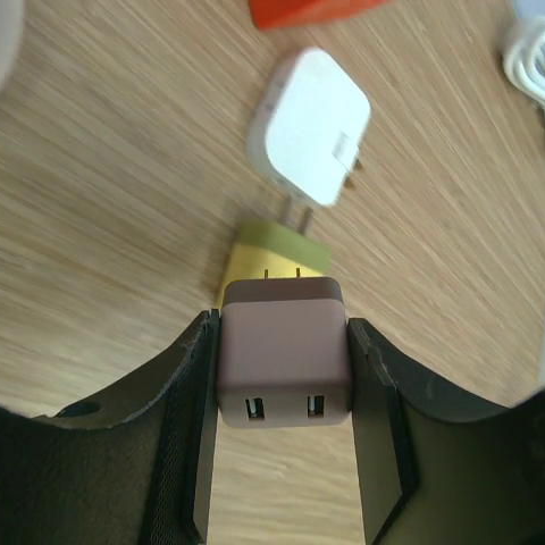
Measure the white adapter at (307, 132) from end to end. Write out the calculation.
Real size ≈ 6.6 cm
Edge pixels: (281, 187), (339, 67)
Apparent size = √((339 - 281)² + (187 - 67)²) = 133 px
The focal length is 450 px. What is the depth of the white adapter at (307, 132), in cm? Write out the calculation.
Distance from the camera = focal length · real size / apparent size = 450 · 6.6 / 133 = 22.3 cm
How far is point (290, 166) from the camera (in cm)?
20.4
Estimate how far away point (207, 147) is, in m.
0.194
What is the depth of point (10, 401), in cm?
15.5
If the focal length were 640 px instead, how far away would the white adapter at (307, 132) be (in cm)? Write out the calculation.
Distance from the camera = focal length · real size / apparent size = 640 · 6.6 / 133 = 31.8 cm
